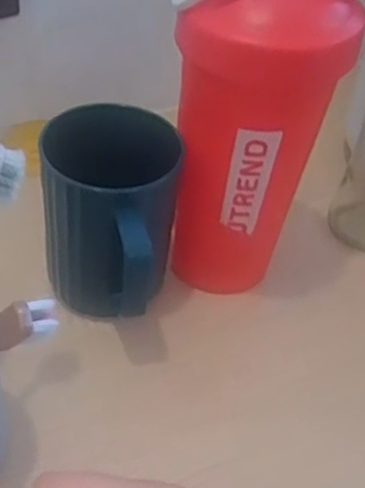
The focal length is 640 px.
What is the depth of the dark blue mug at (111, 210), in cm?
38.5
